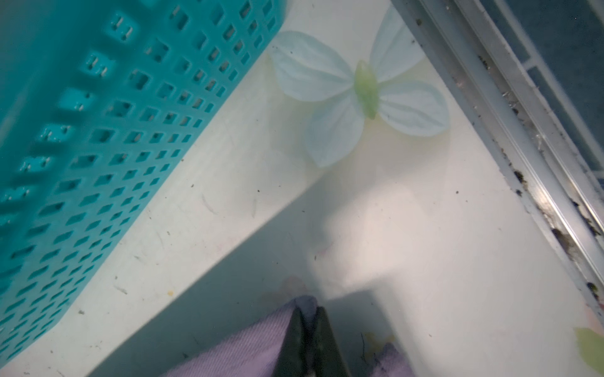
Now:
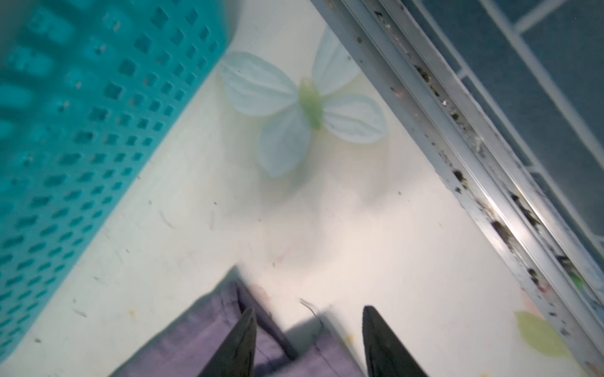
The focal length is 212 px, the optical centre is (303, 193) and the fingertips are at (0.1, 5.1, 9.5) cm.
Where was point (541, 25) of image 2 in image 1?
out of view
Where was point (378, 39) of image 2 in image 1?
[441, 21]
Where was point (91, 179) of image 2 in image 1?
[146, 159]
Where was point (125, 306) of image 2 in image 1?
[164, 287]
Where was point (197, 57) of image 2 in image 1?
[256, 35]
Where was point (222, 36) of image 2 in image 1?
[280, 12]
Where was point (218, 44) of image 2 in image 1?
[276, 21]
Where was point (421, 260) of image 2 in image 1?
[475, 265]
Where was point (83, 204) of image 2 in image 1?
[136, 184]
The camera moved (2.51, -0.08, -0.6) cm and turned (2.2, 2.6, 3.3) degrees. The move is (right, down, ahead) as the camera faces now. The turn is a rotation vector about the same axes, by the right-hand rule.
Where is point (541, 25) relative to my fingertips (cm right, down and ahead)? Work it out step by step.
Same point in image 1: out of view, so can't triangulate
Depth ≈ 11.2 cm
Right of the camera ≈ 12.6 cm
Down from the camera ≈ -8.3 cm
Offset = (right, down, depth) - fingertips = (12.6, -8.3, 11.2) - (0.1, 5.1, 9.5) = (12.5, -13.4, 1.7) cm
Is that point where the fingertips would close? no
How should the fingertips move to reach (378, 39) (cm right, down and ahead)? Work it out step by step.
Same point in image 1: (441, 21)
Lens distortion: small
Without the rotation = (441, 21) rotated by (-2.2, -2.6, -3.3) degrees = (415, 31)
Disparity in x = 415 - 378 = 37 px
Pixels from centre = 415 - 303 = 112 px
Depth = (focal length × move right - pixels from centre × move ahead) / disparity = (212 × 2.51 - 112 × (-0.6)) / 37 = (532.12 - (-67.2)) / 37 = 599.32 / 37 = 16.2 cm
Right of the camera ≈ 5.7 cm
Down from the camera ≈ -11.0 cm
Offset = (right, down, depth) - fingertips = (5.7, -11.0, 16.2) - (0.1, 5.1, 9.5) = (5.6, -16.1, 6.7) cm
Is that point where the fingertips would close? no
